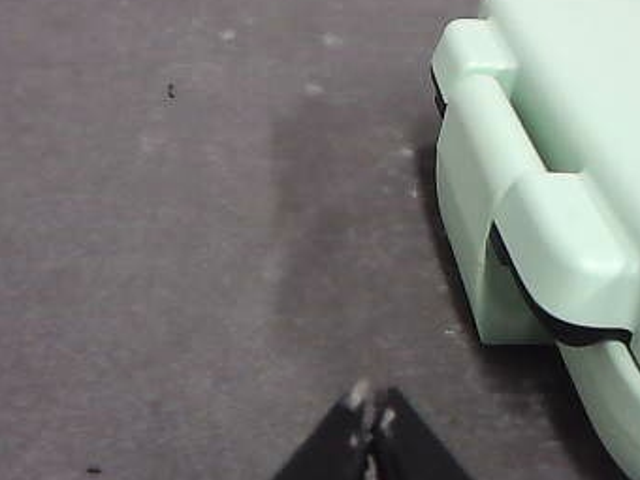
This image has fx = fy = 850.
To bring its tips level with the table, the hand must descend 5 in.
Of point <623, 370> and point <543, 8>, point <623, 370> is lower.
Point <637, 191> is 3 in above the table.
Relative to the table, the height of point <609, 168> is 3 in.
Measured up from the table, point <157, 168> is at 0 in.
